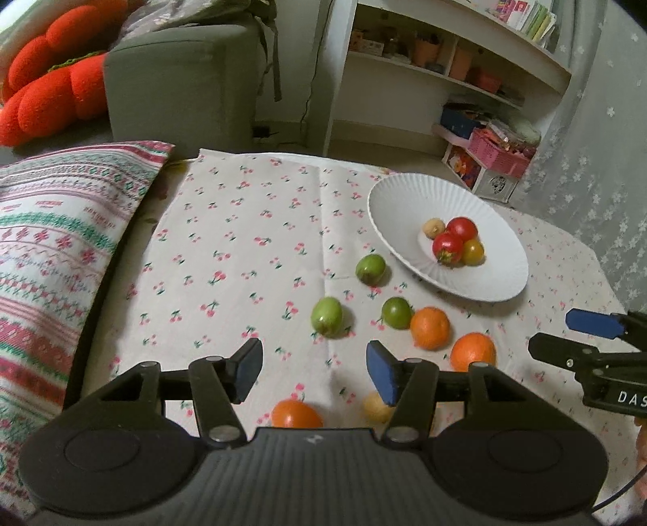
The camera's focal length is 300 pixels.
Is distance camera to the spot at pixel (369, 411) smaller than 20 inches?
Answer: Yes
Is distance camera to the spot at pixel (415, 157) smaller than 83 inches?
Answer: Yes
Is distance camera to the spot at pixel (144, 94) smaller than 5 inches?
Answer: No
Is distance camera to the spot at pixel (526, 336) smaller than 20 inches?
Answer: Yes
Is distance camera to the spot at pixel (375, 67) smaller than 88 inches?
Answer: Yes
